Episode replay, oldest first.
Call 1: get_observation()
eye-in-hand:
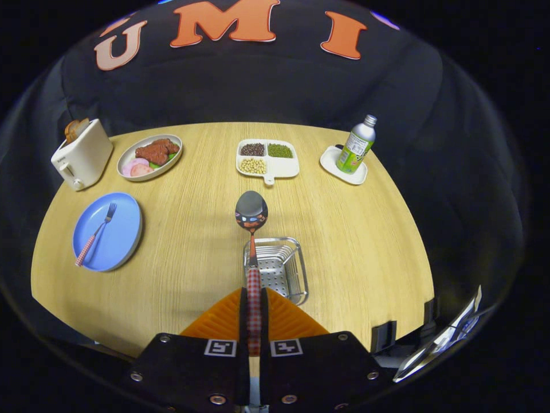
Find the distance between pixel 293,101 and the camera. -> 596 mm
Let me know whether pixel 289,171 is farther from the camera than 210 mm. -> Yep
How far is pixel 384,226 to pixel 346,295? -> 211 mm
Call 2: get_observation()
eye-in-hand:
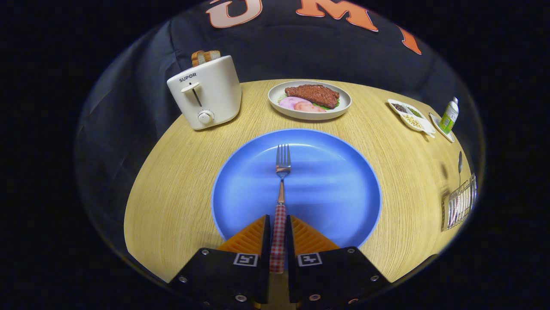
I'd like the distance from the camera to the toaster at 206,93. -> 214 mm
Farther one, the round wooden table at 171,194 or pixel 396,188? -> The round wooden table at 171,194
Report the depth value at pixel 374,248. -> 118 mm
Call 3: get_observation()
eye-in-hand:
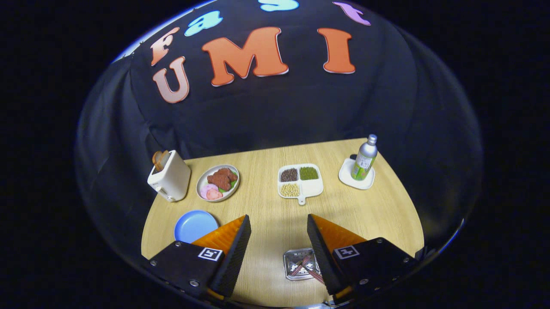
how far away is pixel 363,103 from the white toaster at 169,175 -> 939 mm
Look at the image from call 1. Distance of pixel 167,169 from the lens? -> 406 mm
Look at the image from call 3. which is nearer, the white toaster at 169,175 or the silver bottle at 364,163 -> The silver bottle
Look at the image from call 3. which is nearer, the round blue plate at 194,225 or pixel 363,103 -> The round blue plate at 194,225
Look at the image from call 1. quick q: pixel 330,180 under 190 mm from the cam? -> Nope
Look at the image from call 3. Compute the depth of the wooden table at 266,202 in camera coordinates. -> 461 mm
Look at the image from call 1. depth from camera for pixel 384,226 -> 395 mm
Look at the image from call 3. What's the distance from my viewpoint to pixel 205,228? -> 385 mm
